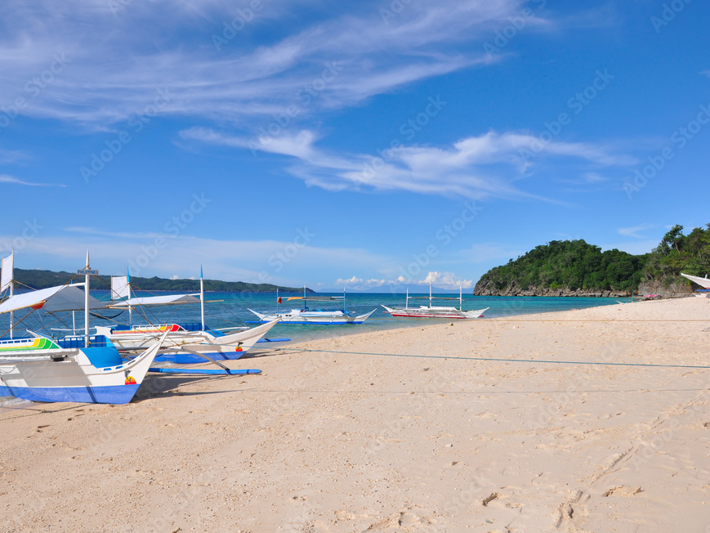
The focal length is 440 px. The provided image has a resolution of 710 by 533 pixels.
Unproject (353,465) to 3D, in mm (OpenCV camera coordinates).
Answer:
(-21, 2197, 4866)

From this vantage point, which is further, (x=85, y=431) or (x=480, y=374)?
(x=480, y=374)

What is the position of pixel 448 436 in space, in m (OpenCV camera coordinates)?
(1.17, 2.15, 5.62)

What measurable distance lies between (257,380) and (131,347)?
16.0 ft

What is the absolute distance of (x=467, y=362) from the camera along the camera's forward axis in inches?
439

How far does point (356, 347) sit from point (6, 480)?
1288cm

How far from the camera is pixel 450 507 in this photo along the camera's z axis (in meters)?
3.84

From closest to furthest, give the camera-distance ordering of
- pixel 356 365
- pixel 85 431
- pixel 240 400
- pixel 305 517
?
pixel 305 517, pixel 85 431, pixel 240 400, pixel 356 365

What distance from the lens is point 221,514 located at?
3.92 meters

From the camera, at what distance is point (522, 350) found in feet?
41.8

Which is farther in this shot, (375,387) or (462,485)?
(375,387)

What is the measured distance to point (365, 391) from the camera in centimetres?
855

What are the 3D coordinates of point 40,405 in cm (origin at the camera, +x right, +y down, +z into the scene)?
(-679, 302, 933)

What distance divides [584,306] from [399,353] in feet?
154

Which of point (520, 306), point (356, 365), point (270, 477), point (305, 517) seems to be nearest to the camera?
point (305, 517)

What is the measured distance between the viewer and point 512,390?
7764 mm

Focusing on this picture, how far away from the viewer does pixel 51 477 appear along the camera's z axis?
520 centimetres

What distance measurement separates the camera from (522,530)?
11.2 feet

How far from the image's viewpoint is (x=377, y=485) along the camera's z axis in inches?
170

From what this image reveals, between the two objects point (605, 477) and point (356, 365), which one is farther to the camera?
point (356, 365)

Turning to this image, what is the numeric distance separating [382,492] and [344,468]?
73 centimetres

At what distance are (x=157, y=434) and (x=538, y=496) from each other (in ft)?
17.6

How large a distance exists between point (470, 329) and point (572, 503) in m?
18.5
